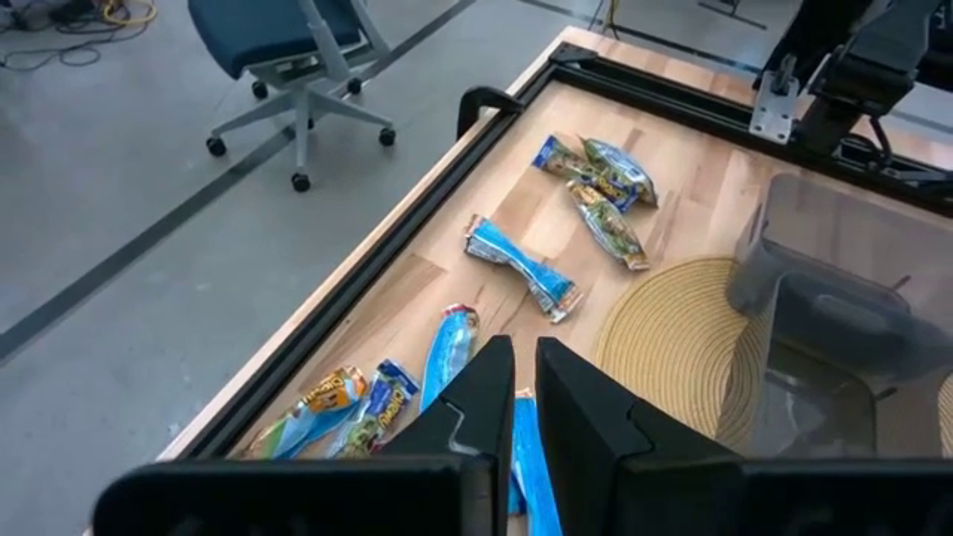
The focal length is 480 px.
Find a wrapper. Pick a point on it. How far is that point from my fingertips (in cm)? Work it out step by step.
Where the fingertips would meet: pixel (525, 356), depth ≈ 11.0 cm
Wrapper: pixel (557, 295), depth ≈ 44.9 cm
Ahead = object depth − fingertip depth = 44.9 − 11.0 = 33.9 cm
Right of the fingertips ≈ 6.1 cm
Down from the fingertips ≈ 0.2 cm
Distance = √(ahead² + right² + down²) = √(33.9² + 6.1² + 0.2²) = 34.4 cm
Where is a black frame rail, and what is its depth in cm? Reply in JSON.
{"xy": [577, 67], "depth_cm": 70.9}
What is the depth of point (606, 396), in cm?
7.5
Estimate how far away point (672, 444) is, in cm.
6.0
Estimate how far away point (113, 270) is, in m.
1.445
